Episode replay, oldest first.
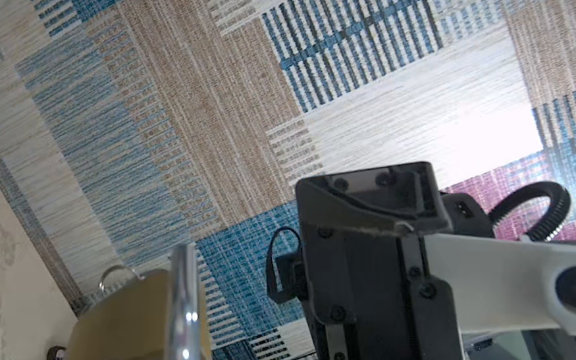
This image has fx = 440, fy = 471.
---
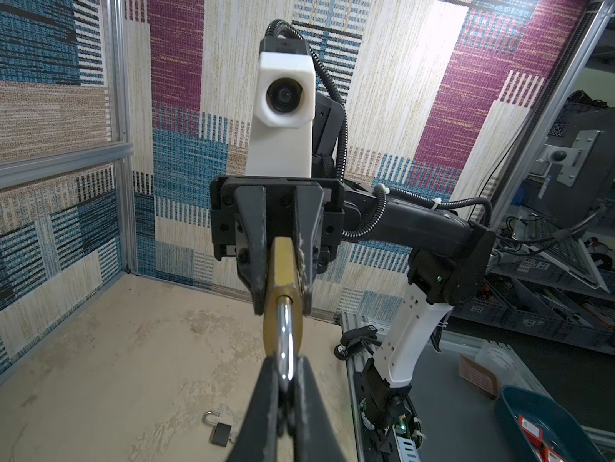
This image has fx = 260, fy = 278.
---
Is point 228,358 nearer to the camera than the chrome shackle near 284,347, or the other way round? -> The chrome shackle near 284,347.
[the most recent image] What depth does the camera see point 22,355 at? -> 21 in.
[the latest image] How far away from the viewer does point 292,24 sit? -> 22 in.
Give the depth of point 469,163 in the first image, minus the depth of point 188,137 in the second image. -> 4 in.
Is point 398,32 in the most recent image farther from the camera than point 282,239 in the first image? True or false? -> False.
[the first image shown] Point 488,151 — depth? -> 30 in.
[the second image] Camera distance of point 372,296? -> 34 in.
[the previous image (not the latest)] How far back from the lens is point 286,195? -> 30 in.
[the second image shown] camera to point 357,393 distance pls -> 26 in.
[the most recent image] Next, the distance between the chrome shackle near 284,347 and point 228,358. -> 25 in.
